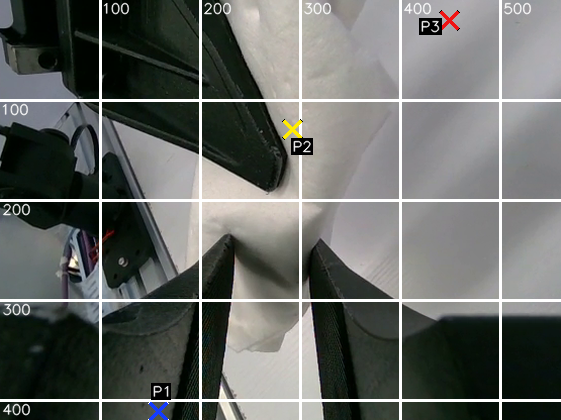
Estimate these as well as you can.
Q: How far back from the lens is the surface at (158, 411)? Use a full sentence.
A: From the viewpoint of this photo, the surface at (158, 411) is 62 mm away.
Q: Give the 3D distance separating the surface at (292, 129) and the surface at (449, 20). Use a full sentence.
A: A straight line from the surface at (292, 129) to the surface at (449, 20) would be 289 mm long.
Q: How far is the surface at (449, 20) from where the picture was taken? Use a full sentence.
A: From the viewpoint of this photo, the surface at (449, 20) is 320 mm away.
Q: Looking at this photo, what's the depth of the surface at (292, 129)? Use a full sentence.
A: In camera coordinates, the surface at (292, 129) has a depth of 104 mm.
